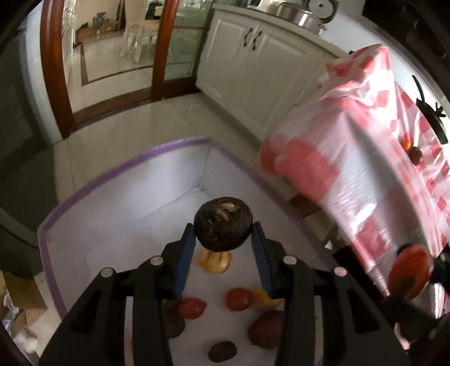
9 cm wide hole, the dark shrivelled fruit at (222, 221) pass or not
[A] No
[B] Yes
B
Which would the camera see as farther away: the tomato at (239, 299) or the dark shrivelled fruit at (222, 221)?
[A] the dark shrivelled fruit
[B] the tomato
B
